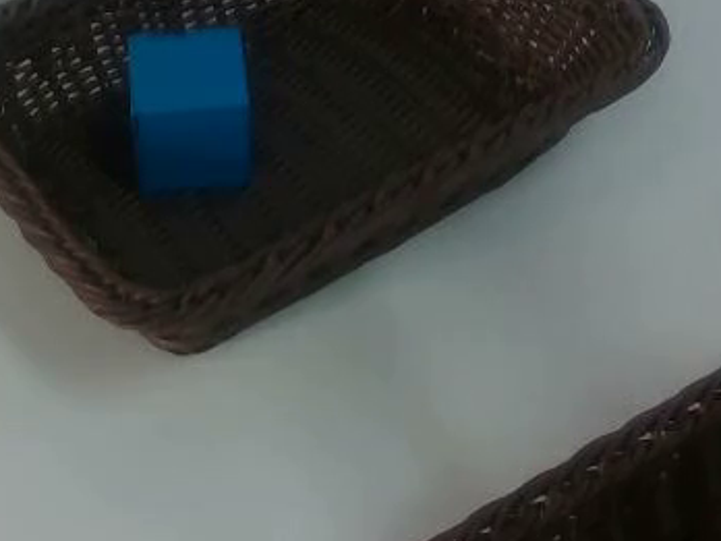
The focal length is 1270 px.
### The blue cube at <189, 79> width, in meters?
Just about 0.048 m.

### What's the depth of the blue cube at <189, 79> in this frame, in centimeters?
I'd say 53.8 cm.

